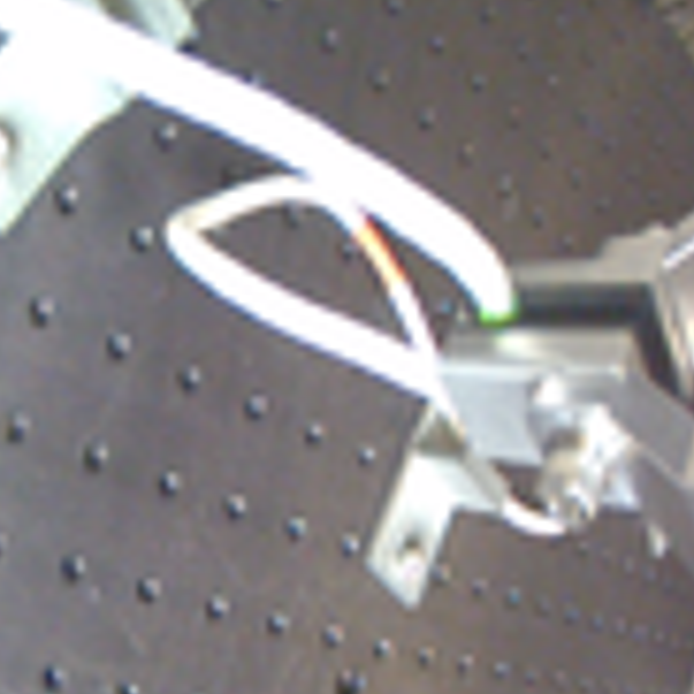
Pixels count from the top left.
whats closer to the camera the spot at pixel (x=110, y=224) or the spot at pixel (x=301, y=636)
spot at pixel (x=110, y=224)
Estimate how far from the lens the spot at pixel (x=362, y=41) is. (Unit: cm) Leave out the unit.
28.6
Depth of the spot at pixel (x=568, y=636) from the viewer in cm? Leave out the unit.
37.8
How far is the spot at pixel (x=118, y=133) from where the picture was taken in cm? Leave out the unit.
22.6
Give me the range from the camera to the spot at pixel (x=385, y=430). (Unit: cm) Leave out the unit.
29.5
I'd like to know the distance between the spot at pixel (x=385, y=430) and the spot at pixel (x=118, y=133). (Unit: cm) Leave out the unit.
12.7
